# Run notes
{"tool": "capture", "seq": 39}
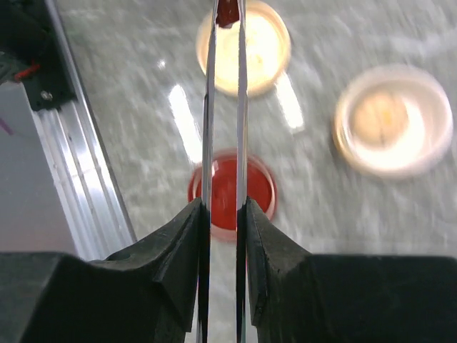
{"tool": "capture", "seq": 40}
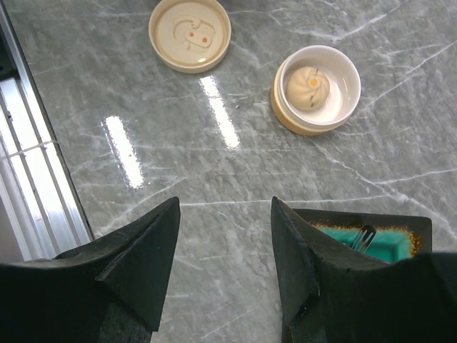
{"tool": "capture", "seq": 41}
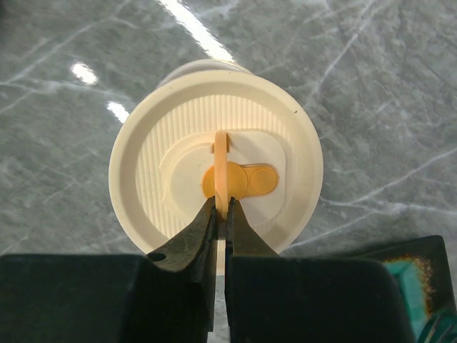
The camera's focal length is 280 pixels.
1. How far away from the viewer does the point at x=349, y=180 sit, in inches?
11.5 inches.
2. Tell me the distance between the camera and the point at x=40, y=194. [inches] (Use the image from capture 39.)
16.6 inches.
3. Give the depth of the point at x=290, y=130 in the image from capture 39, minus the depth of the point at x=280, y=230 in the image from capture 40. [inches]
9.9 inches.
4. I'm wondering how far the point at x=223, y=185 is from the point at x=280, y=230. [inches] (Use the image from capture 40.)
11.4 inches.
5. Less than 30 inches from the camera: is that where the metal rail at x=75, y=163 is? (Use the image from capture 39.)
Yes.
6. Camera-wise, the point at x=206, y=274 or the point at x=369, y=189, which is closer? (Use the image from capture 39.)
The point at x=206, y=274.
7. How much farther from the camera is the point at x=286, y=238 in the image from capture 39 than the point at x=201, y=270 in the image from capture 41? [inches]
1.0 inches.
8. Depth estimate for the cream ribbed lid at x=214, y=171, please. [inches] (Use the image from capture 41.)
5.5 inches.
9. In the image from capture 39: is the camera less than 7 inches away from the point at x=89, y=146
No.
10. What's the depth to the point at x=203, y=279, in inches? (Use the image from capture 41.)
2.9 inches.
